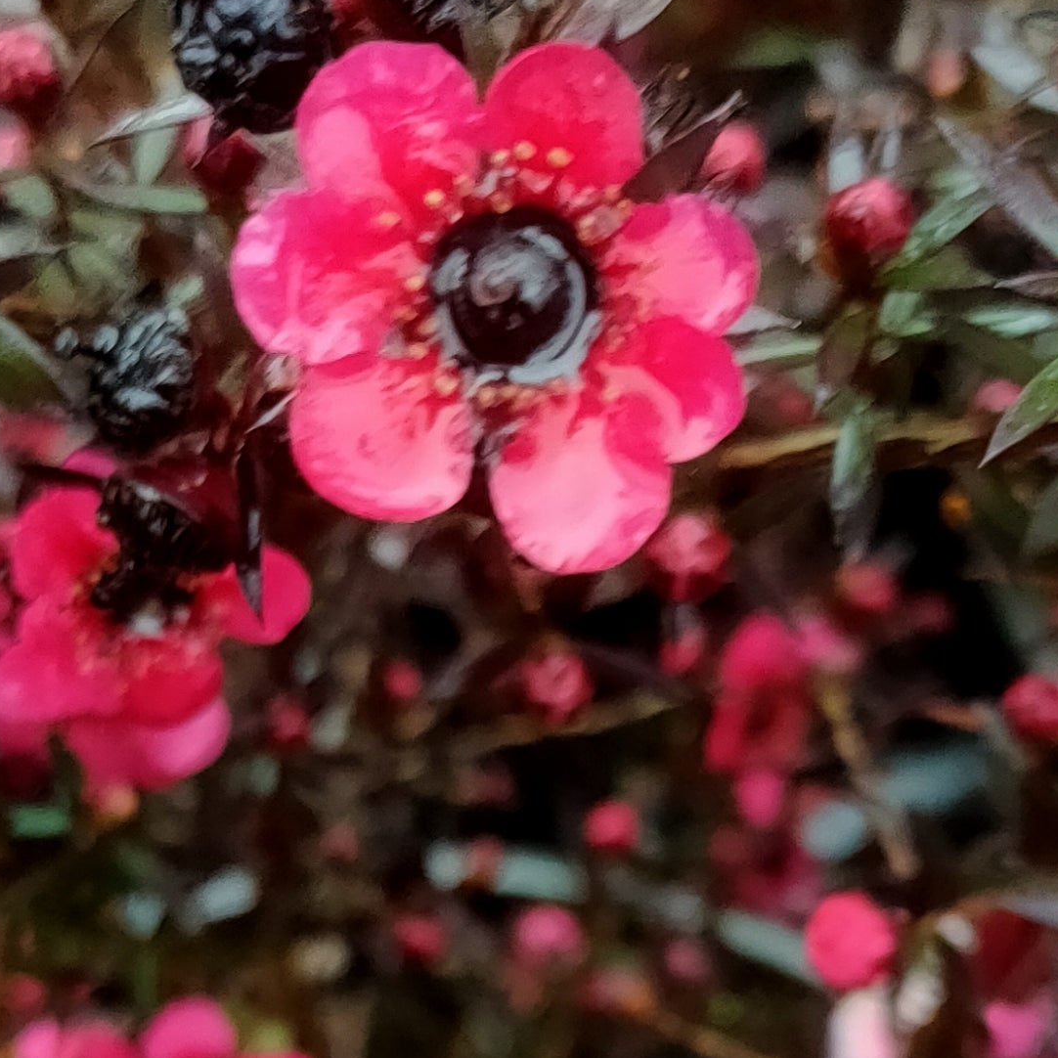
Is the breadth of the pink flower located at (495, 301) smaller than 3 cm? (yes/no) yes
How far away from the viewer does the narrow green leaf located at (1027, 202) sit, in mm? In camera coordinates, the narrow green leaf located at (1027, 202) has a depth of 62 mm.
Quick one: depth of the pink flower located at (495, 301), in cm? The pink flower located at (495, 301) is at a depth of 6.1 cm.
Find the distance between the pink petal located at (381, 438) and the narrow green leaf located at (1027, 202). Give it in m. Measured point to point, the pink petal located at (381, 438) and the narrow green leaf located at (1027, 202) are 0.020 m apart.
